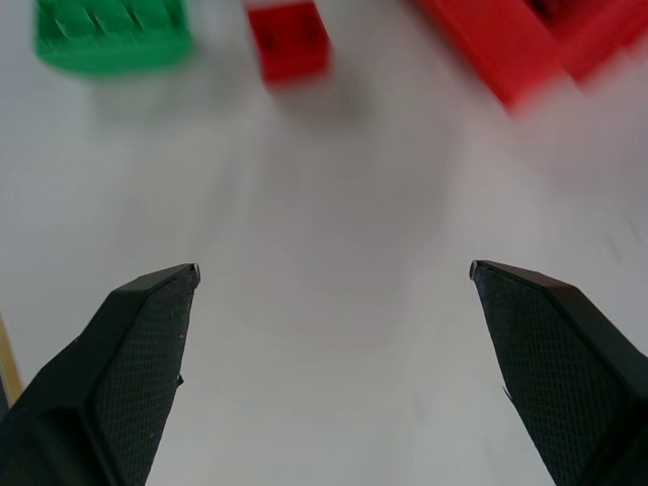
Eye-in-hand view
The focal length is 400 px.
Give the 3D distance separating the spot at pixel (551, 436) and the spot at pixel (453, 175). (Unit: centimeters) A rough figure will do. About 14cm
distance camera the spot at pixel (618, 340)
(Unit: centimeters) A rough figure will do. About 6cm
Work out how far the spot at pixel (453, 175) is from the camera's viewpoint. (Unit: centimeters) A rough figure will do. About 19cm
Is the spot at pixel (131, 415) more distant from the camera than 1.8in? Yes
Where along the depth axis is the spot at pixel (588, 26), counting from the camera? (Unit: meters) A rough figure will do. About 0.15m
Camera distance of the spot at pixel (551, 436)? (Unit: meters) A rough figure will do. About 0.07m
